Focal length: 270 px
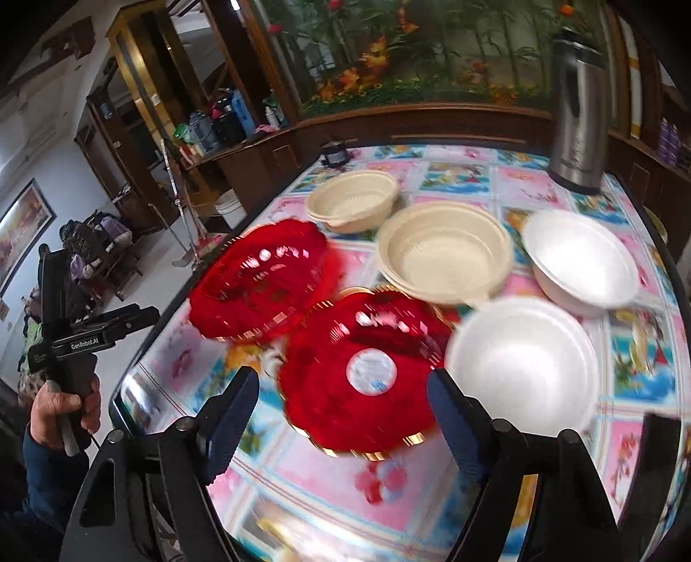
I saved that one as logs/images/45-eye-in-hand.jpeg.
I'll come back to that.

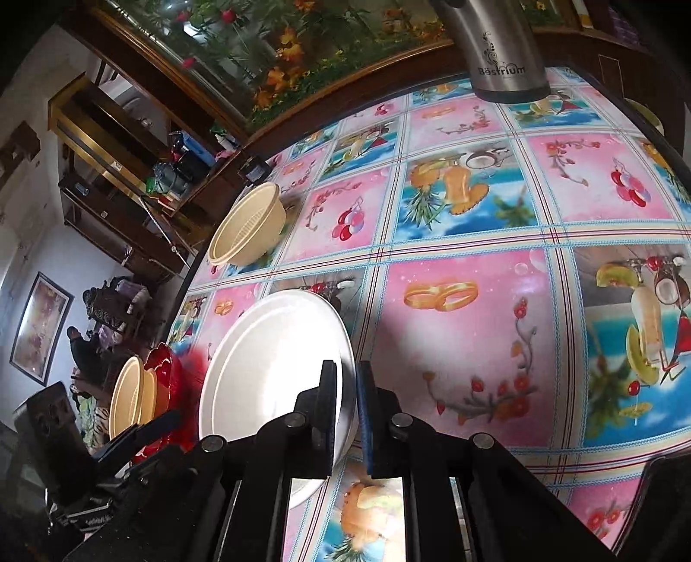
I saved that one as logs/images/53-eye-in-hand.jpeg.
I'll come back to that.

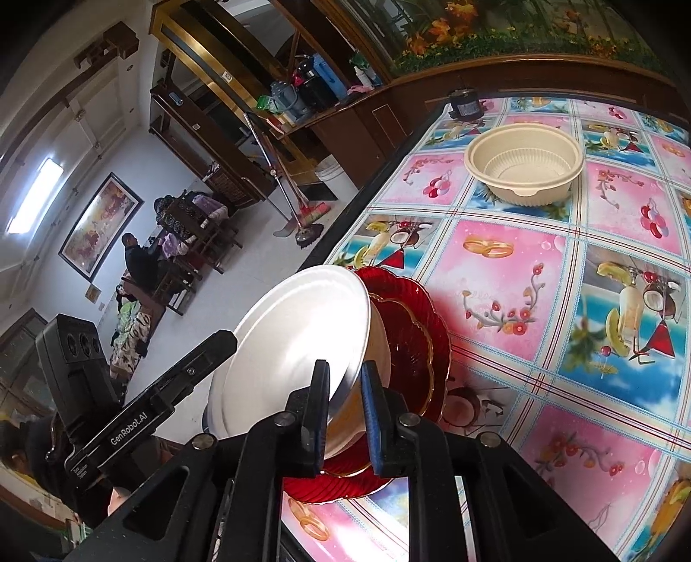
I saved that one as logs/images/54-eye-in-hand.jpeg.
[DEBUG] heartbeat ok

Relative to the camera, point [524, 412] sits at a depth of 14.0 cm.
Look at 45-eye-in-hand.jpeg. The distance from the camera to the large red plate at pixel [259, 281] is 37.8 cm.
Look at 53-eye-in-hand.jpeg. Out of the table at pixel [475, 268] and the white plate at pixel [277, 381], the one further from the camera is the white plate.
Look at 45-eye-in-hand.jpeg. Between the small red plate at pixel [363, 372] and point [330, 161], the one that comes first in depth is the small red plate at pixel [363, 372].
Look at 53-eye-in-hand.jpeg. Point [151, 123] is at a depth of 205.9 cm.
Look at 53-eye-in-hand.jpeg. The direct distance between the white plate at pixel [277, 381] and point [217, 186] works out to 160.5 cm.
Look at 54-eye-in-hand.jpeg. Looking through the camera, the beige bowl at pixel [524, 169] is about 24.6 cm away.
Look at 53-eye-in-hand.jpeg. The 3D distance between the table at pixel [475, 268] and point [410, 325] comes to 6.2 cm.
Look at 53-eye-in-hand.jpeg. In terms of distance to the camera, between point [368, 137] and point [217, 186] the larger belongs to point [217, 186].
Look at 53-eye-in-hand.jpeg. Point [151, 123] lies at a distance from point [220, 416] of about 364.3 cm.
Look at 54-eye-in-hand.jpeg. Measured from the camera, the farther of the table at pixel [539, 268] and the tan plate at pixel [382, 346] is the table.
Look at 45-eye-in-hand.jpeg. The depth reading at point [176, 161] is 171.8 cm.
